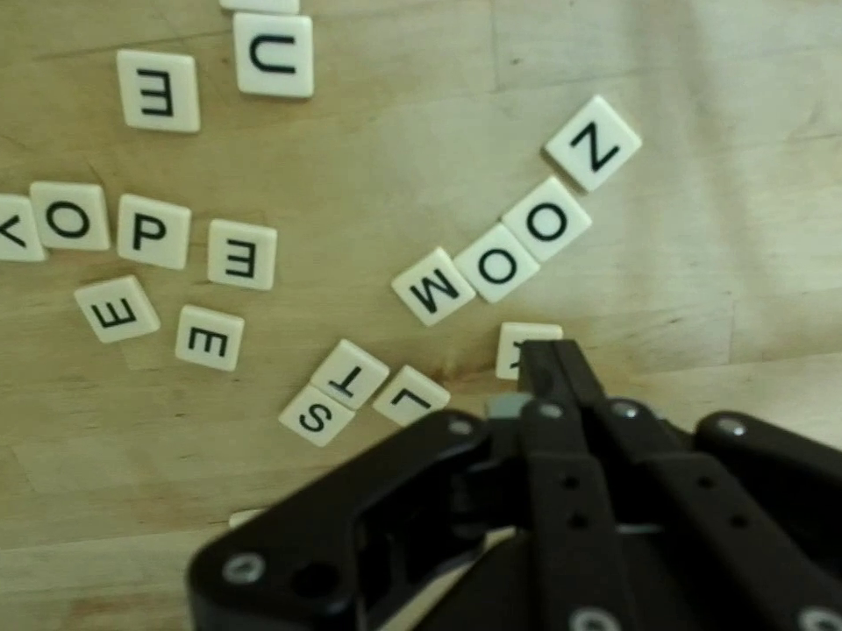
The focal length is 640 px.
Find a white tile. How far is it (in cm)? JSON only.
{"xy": [590, 147], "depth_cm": 17.0}
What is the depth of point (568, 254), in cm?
18.8
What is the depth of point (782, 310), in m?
0.197
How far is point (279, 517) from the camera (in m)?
0.095
